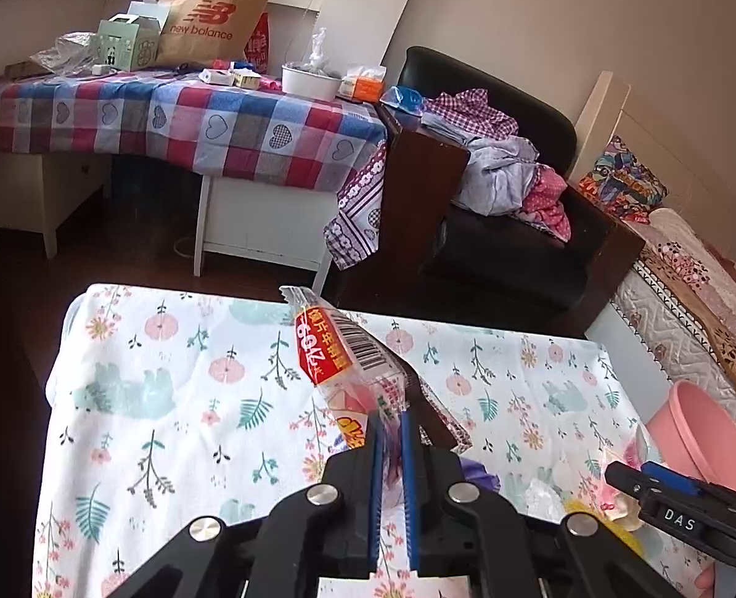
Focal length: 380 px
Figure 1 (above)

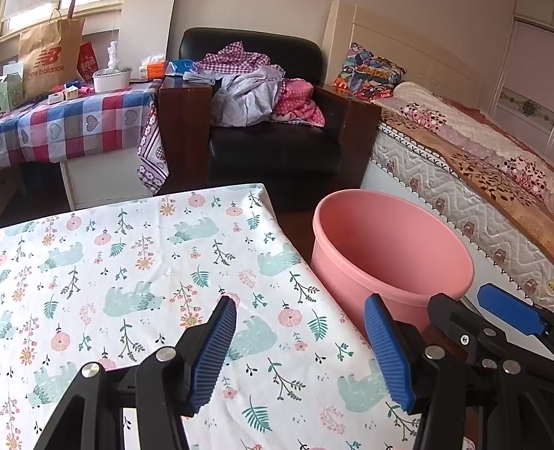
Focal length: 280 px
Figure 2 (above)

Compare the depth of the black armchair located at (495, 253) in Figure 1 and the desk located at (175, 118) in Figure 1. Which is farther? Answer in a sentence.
Of the black armchair located at (495, 253) in Figure 1 and the desk located at (175, 118) in Figure 1, the camera is farther from the black armchair.
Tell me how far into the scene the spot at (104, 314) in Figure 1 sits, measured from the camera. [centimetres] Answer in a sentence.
The spot at (104, 314) in Figure 1 appears at a camera distance of 21.8 cm.
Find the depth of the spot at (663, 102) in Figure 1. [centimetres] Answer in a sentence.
The spot at (663, 102) in Figure 1 is at a depth of 133.8 cm.
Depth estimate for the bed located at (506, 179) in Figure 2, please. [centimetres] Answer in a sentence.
The distance between the lens and the bed located at (506, 179) in Figure 2 is 76.4 cm.
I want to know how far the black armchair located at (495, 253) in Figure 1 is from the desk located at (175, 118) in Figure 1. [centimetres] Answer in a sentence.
The desk located at (175, 118) in Figure 1 lies at a distance from the black armchair located at (495, 253) in Figure 1 of about 87.5 cm.
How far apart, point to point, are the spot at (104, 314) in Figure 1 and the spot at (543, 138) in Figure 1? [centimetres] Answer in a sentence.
The Euclidean distance from the spot at (104, 314) in Figure 1 to the spot at (543, 138) in Figure 1 measures 156.2 cm.
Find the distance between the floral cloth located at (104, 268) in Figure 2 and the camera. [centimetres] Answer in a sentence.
The distance between the lens and the floral cloth located at (104, 268) in Figure 2 is 26.3 cm.
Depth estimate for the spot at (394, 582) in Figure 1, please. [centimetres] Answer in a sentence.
The depth of the spot at (394, 582) in Figure 1 is 15.5 cm.
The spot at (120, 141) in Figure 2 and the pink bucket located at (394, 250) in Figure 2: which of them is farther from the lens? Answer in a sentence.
Between the spot at (120, 141) in Figure 2 and the pink bucket located at (394, 250) in Figure 2, the more distant from the lens is the spot at (120, 141) in Figure 2.
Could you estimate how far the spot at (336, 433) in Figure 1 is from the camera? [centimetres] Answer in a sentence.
The camera is separated from the spot at (336, 433) in Figure 1 by 22.2 cm.
